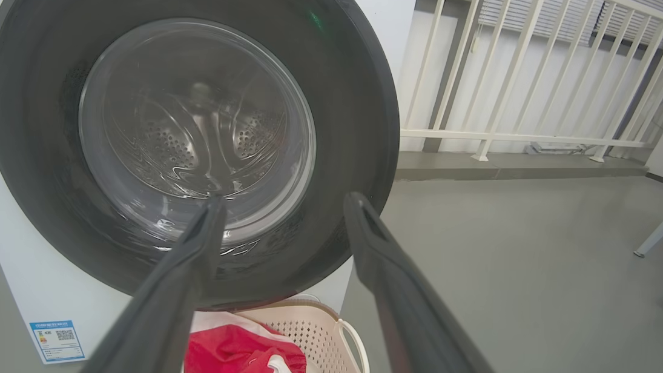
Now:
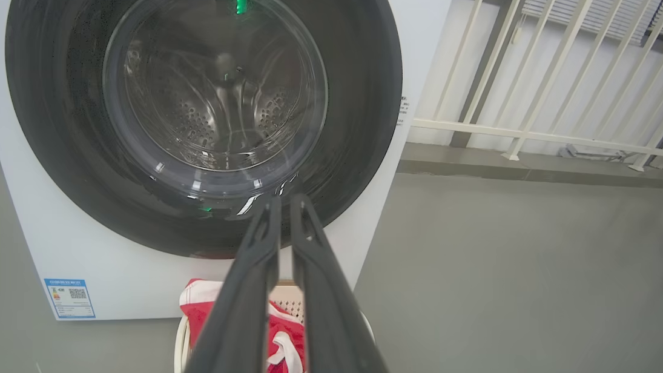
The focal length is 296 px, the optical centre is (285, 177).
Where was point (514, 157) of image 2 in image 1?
[484, 157]
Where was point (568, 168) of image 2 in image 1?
[534, 164]
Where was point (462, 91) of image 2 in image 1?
[430, 99]
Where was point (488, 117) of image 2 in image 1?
[455, 122]
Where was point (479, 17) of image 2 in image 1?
[439, 29]
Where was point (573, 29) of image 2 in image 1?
[527, 35]
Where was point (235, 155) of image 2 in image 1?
[217, 180]
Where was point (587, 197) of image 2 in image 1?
[553, 190]
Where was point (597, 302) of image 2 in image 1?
[572, 291]
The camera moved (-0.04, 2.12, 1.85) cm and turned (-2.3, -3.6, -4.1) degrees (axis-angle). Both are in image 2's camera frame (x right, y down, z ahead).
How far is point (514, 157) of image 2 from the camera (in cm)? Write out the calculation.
In image 1: (484, 157)
Lens distortion: small
Without the rotation = (484, 157) rotated by (2.3, 3.6, 4.1) degrees = (514, 160)
Shift in y = 160 - 157 = 3 px, too small to triangulate
Depth by eye: about 171.9 cm
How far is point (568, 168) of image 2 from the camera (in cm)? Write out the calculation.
In image 1: (534, 164)
Lens distortion: too large to triangulate
Depth by eye: about 170.3 cm
